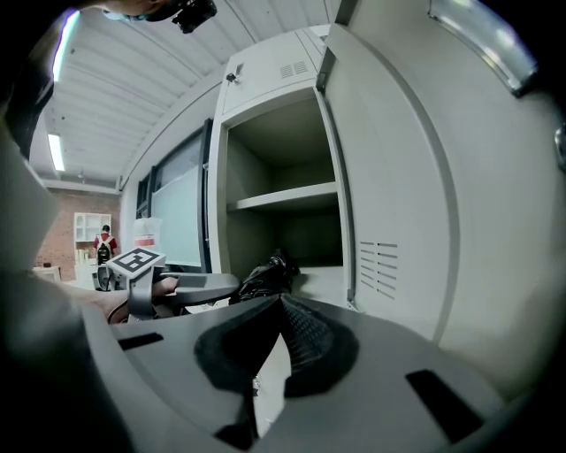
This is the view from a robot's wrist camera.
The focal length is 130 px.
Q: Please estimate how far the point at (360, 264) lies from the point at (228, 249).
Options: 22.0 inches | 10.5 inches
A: 10.5 inches
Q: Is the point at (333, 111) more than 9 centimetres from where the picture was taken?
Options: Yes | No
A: Yes
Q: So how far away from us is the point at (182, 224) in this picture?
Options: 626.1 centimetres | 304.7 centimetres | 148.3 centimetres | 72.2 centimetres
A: 148.3 centimetres
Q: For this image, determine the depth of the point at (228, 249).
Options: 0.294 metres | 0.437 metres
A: 0.294 metres
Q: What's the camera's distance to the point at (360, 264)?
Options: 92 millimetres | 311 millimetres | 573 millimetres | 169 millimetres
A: 169 millimetres
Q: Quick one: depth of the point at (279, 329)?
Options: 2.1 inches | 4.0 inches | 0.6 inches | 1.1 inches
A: 4.0 inches
